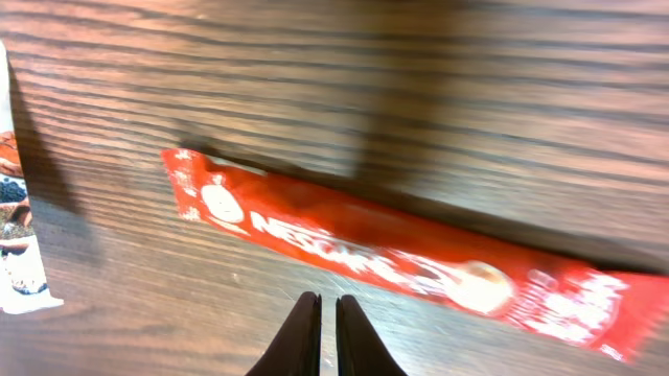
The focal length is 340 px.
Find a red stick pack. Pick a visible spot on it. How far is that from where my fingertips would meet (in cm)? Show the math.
Where the fingertips would meet: pixel (330, 311), depth ~ 9.5 cm
Red stick pack: pixel (498, 280), depth ~ 10.0 cm
Forward = object depth - fingertip depth = 10.0 - 9.5 = 0.5 cm
Right of the fingertips ~ 4.9 cm
Down from the fingertips ~ -0.7 cm
Total distance = sqrt(forward**2 + right**2 + down**2) = sqrt(0.5**2 + 4.9**2 + (-0.7)**2) = 5.0 cm
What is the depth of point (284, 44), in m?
0.092
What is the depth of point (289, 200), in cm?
10.8
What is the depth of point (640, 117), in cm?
7.9
